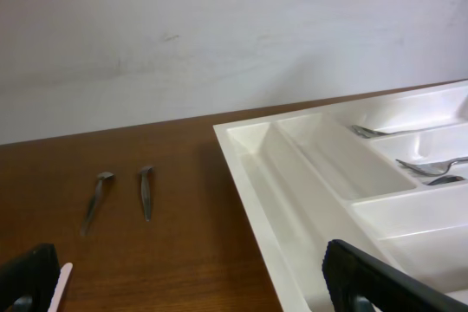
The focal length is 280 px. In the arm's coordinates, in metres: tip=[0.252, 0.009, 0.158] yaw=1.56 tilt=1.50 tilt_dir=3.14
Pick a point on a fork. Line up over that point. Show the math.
Fork: pixel (433, 169)
Going straight down, the gripper lands: below the picture
Offset right in the picture ≈ 0.289 m
Offset up in the picture ≈ 0.236 m
Picture right, in the arm's axes = (cos(yaw), sin(yaw)) = (cos(1.56), sin(1.56)) = (0.011, 1.000)
Picture up, in the arm's axes = (-sin(yaw), cos(yaw)) = (-1.000, 0.011)
Move = offset right × picture right + offset up × picture up = 0.289 × (0.011, 1.000) + 0.236 × (-1.000, 0.011) = (-0.233, 0.292) m
New position = tip + move = (0.252, 0.009) + (-0.233, 0.292) = (0.019, 0.301) m
Length of the move = √((-0.233)² + 0.292²) = 0.374 m
Lined up already (within 0.02 m)? 0.374 ≥ 0.02, so no
